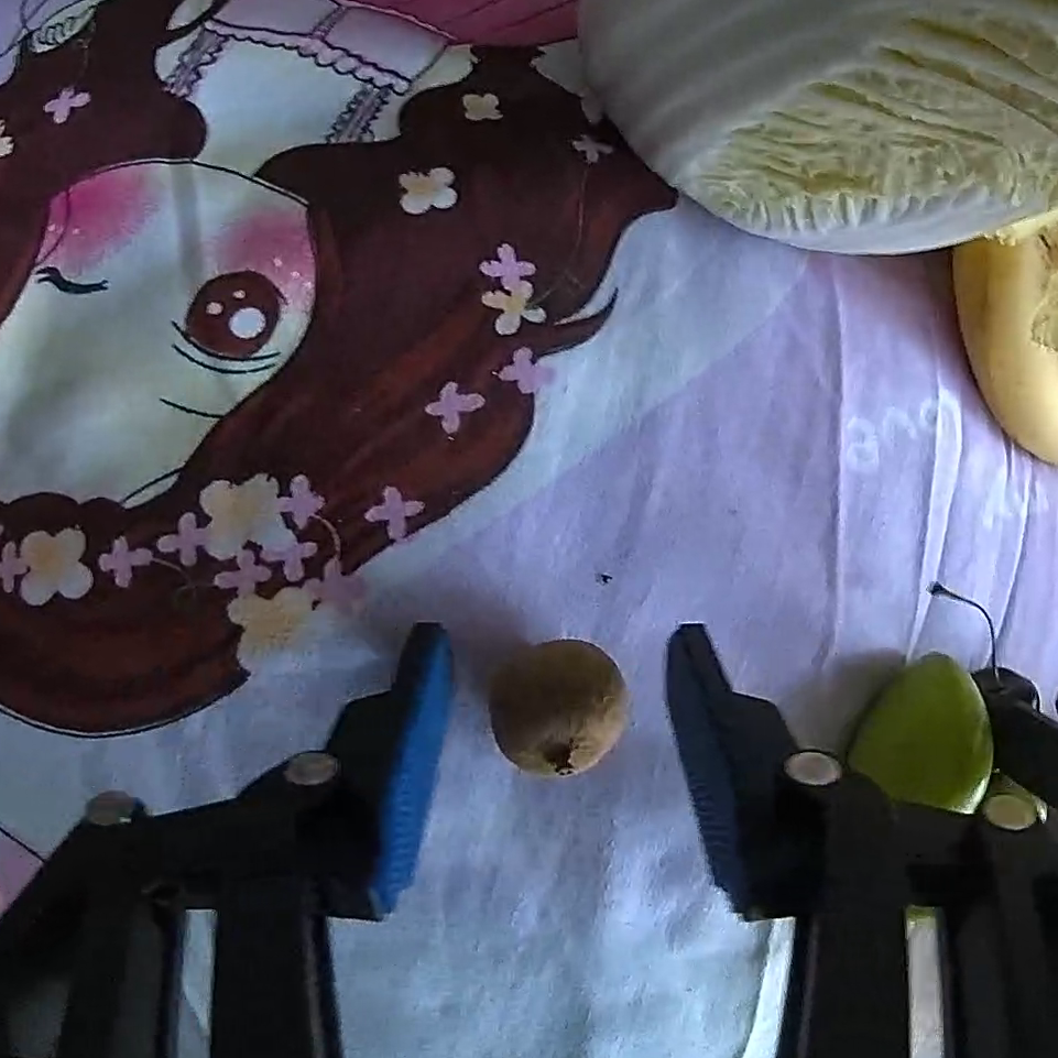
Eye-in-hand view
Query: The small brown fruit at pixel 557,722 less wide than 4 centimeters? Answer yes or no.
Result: Yes.
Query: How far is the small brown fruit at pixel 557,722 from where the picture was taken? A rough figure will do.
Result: 0.11 meters.
